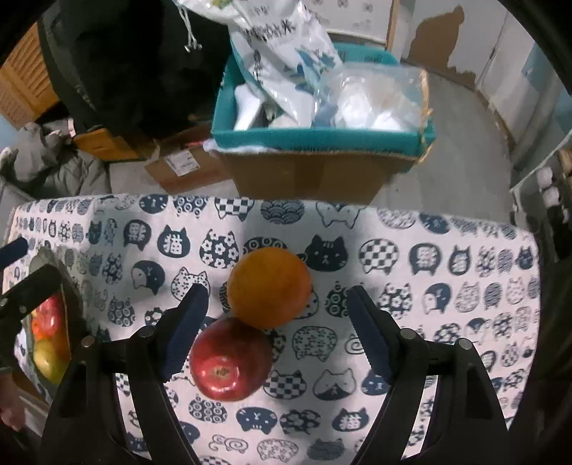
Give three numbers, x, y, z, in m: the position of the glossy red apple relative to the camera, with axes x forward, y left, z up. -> [0.134, 0.033, -0.090]
